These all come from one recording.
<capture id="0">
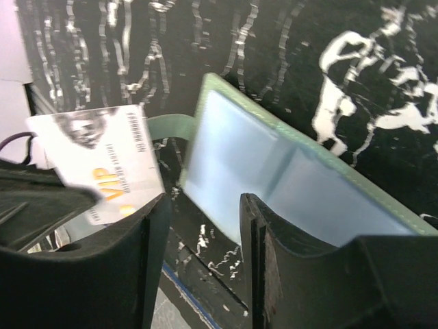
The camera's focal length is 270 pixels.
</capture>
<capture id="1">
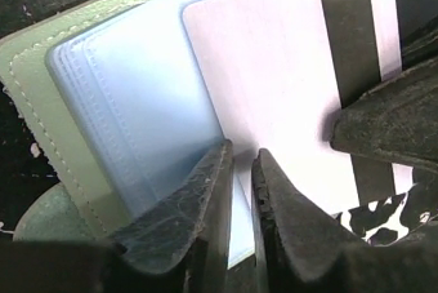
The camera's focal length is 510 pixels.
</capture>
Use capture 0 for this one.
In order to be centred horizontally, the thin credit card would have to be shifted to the right.
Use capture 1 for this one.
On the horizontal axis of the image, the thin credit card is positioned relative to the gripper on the right.
